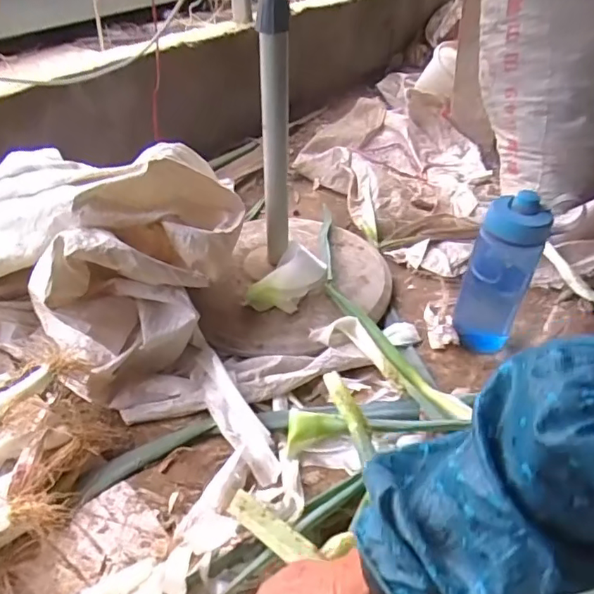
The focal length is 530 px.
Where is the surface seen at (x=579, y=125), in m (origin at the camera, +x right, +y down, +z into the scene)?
(0.512, -0.313, 0.986)

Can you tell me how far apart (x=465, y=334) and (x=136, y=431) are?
1.645 ft

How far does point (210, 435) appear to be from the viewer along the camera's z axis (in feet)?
2.312

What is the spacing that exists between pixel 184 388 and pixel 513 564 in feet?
1.714

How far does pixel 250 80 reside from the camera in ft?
4.029

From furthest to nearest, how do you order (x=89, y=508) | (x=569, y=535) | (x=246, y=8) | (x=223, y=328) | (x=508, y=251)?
(x=246, y=8) → (x=223, y=328) → (x=508, y=251) → (x=89, y=508) → (x=569, y=535)

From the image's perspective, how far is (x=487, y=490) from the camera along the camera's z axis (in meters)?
0.319

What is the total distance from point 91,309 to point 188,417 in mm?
200

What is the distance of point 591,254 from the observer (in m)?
0.981

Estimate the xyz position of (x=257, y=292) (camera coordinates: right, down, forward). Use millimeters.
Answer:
(-65, -8, 852)

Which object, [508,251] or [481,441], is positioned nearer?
[481,441]

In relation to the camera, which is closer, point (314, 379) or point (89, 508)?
point (89, 508)

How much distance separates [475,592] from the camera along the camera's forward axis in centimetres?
31.6

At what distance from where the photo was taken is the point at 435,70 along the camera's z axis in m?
1.555

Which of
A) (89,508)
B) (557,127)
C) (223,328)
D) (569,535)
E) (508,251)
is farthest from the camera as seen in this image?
(557,127)

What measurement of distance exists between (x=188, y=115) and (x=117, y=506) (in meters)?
0.954

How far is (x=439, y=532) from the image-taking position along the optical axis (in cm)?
34.4

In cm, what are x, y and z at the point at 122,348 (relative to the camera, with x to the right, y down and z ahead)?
(-24.4, 7.1, 72.1)

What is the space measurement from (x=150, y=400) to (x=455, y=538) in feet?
1.627

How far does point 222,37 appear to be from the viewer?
1.269 m

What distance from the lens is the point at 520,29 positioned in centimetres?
98.1

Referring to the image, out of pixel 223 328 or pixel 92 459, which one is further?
pixel 223 328

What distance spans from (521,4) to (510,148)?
0.262 meters
